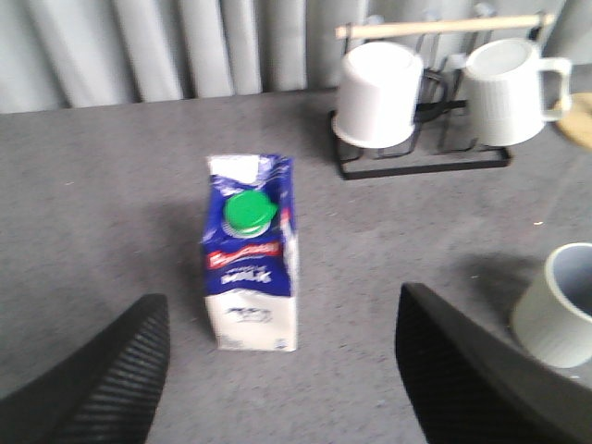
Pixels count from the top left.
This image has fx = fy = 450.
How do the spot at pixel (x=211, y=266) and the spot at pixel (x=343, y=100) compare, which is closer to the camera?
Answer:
The spot at pixel (x=211, y=266)
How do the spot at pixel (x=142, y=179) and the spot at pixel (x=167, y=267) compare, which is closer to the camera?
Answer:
The spot at pixel (x=167, y=267)
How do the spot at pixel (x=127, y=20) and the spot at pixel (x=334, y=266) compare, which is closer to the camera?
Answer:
The spot at pixel (x=334, y=266)
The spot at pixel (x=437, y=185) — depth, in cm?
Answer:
59.7 cm
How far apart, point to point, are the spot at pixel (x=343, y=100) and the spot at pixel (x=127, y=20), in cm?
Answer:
32.3 cm
